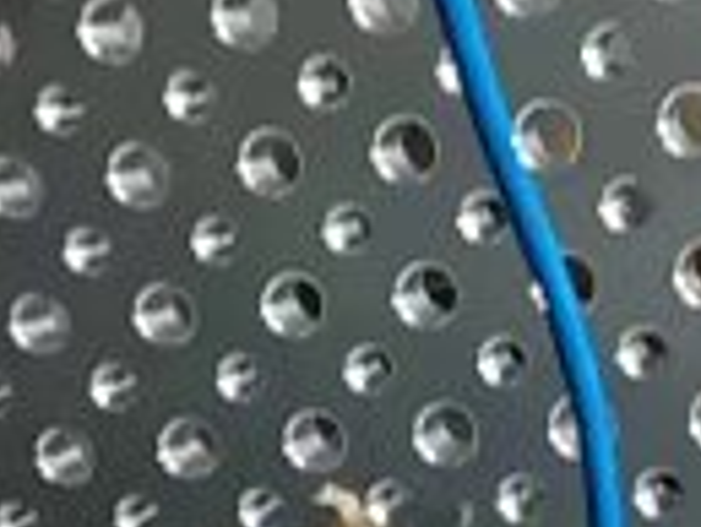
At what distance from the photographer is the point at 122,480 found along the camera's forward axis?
0.825 feet

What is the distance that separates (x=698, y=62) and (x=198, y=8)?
0.070 meters

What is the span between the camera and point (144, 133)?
0.786ft

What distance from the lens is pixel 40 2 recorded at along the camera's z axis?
0.242m

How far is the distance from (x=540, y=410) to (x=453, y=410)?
1.4 cm

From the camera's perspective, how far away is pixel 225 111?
0.234 meters

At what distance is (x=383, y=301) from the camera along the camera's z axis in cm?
23.1

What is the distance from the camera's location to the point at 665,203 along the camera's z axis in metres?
0.213

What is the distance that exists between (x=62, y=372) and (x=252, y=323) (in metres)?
0.032

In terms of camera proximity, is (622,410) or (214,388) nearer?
(622,410)

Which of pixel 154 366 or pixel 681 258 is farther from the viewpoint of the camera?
pixel 154 366

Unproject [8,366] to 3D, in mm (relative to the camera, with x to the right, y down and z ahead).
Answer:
(-50, 16, 255)

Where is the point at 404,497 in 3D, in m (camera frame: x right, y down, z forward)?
(0.008, 0.033, 0.235)

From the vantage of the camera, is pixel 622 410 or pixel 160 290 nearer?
pixel 622 410

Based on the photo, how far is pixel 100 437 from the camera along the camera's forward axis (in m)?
0.251

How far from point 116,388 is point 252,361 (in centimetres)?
2.3

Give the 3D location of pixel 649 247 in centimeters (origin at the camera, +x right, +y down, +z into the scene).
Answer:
(3.9, -0.2, 21.5)

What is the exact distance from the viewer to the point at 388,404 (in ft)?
0.765

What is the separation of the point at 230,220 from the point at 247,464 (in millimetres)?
36

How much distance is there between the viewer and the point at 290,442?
9.48 inches

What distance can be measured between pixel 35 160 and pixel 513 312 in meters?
0.073
